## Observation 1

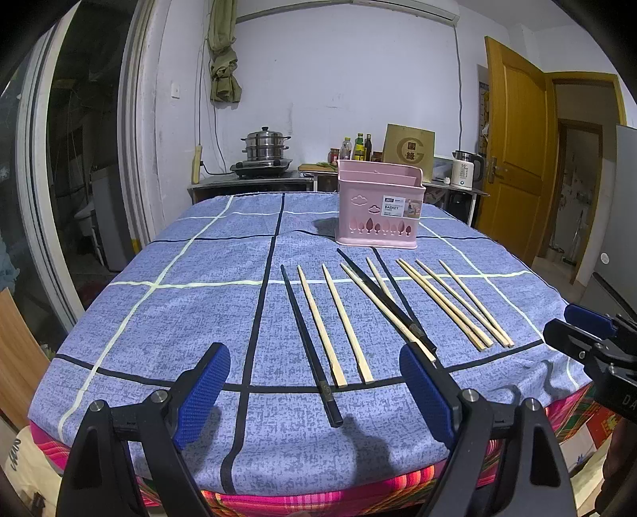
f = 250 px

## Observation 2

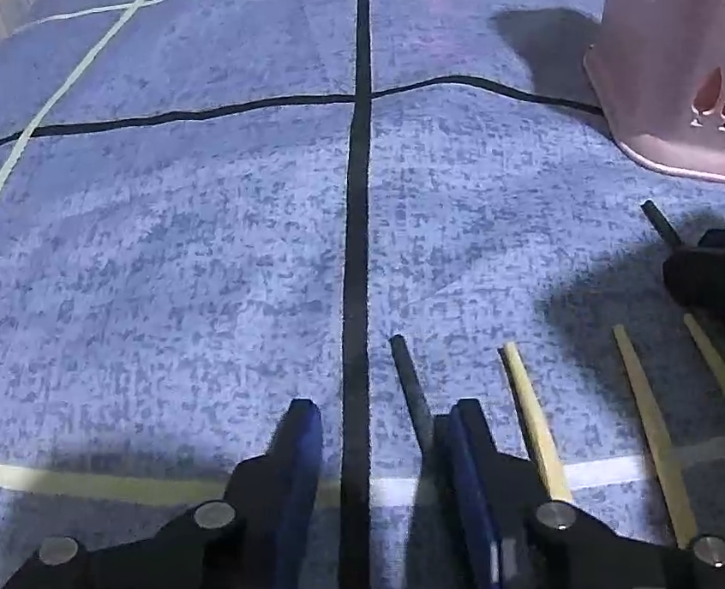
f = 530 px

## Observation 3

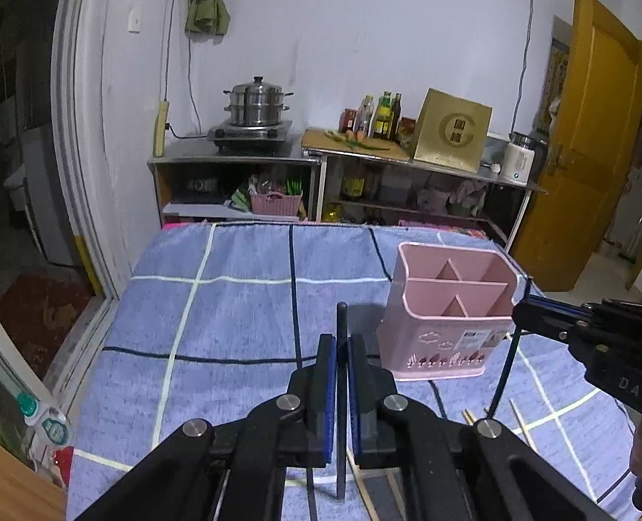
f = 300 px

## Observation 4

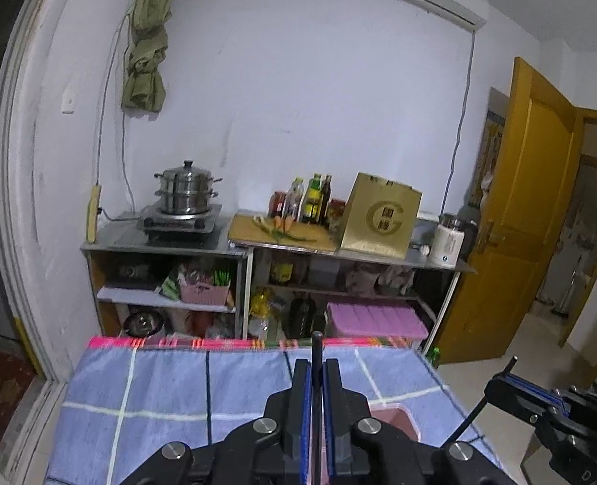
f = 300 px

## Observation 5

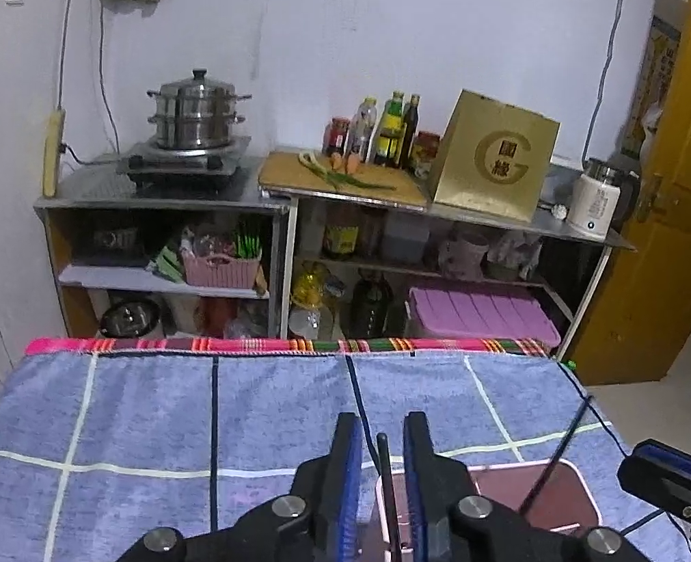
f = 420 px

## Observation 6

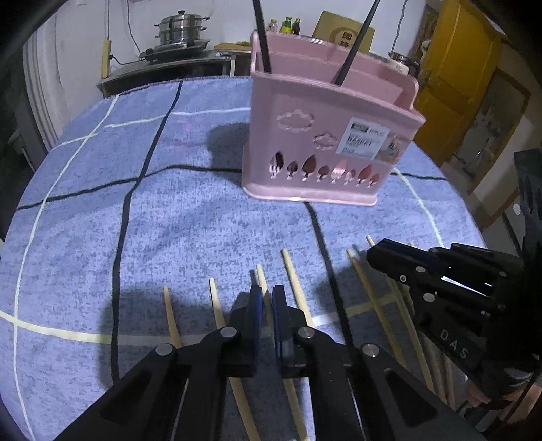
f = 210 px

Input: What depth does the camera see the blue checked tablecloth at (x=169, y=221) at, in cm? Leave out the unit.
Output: 15.6
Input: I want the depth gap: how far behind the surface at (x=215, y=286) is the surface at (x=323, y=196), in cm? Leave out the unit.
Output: 5.5
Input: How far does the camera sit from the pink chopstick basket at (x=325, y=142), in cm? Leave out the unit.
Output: 14.3
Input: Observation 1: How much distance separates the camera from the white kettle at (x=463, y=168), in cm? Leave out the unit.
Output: 116.2
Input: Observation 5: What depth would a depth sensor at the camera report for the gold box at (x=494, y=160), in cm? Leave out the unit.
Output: 103.6
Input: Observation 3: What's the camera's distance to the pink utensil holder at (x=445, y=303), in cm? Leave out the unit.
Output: 33.2
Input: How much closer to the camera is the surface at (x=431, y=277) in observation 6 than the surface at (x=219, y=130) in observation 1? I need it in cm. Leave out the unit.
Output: 139.5
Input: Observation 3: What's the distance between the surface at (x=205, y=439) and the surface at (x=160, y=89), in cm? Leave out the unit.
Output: 138.5
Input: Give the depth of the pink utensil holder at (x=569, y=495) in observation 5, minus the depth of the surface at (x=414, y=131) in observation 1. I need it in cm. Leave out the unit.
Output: -84.4
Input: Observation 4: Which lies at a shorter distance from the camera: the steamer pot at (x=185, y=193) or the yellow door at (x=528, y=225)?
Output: steamer pot
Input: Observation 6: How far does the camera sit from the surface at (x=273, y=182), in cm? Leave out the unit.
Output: 17.7
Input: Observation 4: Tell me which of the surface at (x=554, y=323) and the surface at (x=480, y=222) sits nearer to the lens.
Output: surface at (x=480, y=222)
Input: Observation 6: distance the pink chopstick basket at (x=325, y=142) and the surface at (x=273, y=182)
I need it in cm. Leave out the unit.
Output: 5.7
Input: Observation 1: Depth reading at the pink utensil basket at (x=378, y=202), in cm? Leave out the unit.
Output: 37.3
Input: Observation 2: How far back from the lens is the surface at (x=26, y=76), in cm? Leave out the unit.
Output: 25.0
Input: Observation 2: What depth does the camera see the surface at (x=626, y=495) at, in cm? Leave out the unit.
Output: 11.2
